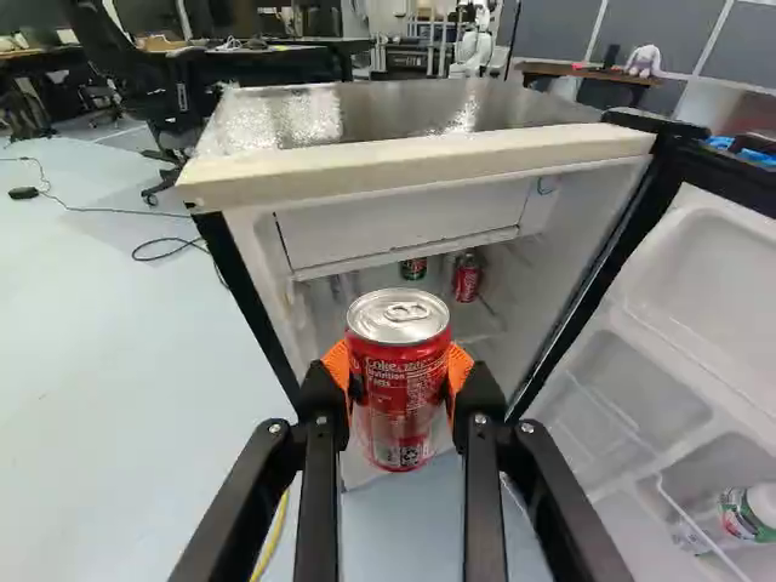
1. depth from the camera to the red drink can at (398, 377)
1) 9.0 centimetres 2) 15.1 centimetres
2
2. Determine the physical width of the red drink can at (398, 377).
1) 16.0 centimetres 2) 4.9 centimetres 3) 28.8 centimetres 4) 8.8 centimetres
2
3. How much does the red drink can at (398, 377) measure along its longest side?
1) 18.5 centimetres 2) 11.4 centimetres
2
